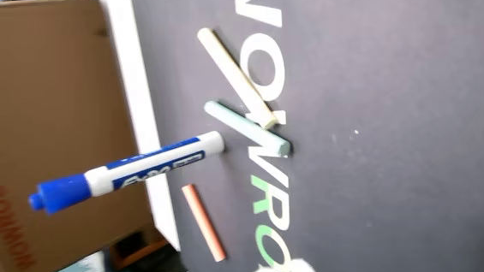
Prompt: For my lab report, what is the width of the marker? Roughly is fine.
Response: 17 millimeters

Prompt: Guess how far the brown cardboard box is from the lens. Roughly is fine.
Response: Roughly 439 millimeters from the viewpoint.

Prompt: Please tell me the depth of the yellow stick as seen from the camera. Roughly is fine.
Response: 185 millimeters or so.

